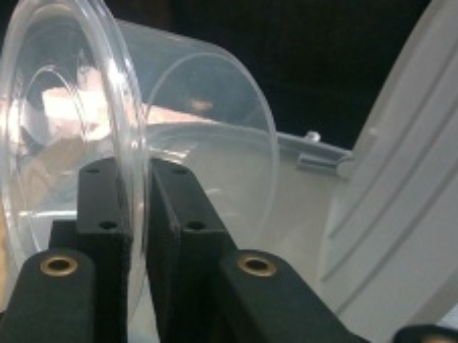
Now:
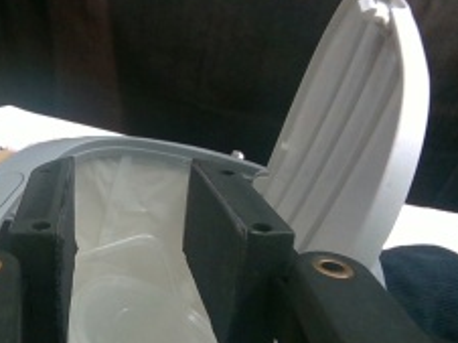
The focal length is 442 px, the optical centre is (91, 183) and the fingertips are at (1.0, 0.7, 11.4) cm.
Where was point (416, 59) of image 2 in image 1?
out of view
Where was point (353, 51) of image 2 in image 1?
out of view
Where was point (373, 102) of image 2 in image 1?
out of view
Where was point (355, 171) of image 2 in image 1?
out of view
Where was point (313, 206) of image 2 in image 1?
[414, 195]
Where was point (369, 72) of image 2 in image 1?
out of view
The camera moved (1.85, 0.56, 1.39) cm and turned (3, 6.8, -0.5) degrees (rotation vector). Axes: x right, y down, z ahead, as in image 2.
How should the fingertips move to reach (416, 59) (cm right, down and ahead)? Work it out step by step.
Same point in image 1: out of view, so can't triangulate
Depth ≈ 10.5 cm
Right of the camera = (x - centre x) · depth / focal length = (416 - 91) · 10.5 / 442 = 7.7 cm
Down from the camera = (y - centre y) · depth / focal length = (59 - 183) · 10.5 / 442 = -2.9 cm
From the fingertips = (right, down, depth) - fingertips = (7.7, -2.9, 10.5) - (1.0, 0.7, 11.4) = (6.7, -3.6, -0.9) cm
If I closed now, would that point be between the fingertips? no
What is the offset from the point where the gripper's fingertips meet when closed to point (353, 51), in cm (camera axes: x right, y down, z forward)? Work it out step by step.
Same point in image 1: out of view, so can't triangulate
Depth ≈ 17.3 cm
Right of the camera = (x - centre x) · depth / focal length = (353 - 91) · 17.3 / 442 = 10.3 cm
Down from the camera = (y - centre y) · depth / focal length = (51 - 183) · 17.3 / 442 = -5.2 cm
From the fingertips = (right, down, depth) - fingertips = (10.3, -5.2, 17.3) - (1.0, 0.7, 11.4) = (9.3, -5.9, 5.9) cm
If I closed now, would that point be between the fingertips? no
